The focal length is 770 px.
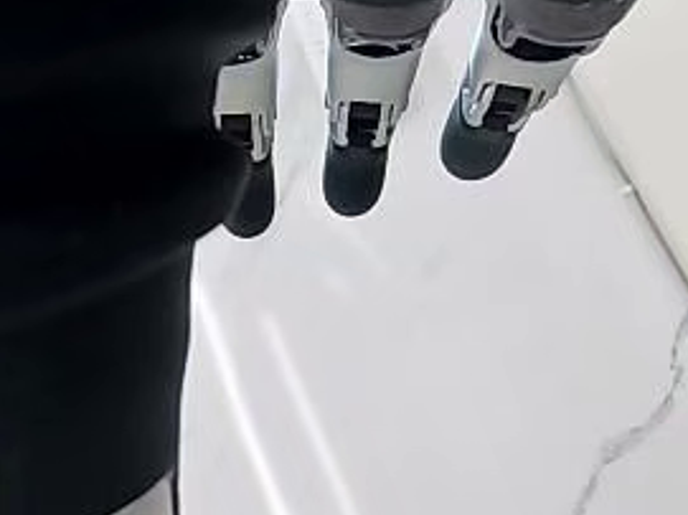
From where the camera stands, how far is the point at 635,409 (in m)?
0.599

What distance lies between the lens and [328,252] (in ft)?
2.255

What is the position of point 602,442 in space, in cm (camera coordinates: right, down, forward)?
(18.6, 13.8, 59.4)

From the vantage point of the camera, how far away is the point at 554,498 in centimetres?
58.5

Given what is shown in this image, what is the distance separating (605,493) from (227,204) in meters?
0.586

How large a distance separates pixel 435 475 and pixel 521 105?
0.502m

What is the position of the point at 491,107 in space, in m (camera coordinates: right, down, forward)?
(0.024, -0.024, 0.145)

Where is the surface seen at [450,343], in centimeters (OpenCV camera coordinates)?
(8.4, 7.1, 63.8)

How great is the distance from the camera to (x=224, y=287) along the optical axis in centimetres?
71.0

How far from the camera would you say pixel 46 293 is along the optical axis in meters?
0.047

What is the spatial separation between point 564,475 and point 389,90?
0.512 meters

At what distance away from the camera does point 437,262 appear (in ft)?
2.172

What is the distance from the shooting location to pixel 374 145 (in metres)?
0.164

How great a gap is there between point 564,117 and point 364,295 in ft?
0.664

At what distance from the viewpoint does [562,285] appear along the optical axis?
2.091 ft

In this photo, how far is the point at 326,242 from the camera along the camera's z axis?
0.691 metres

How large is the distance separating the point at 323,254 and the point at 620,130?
262mm

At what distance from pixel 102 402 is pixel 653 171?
1.543ft
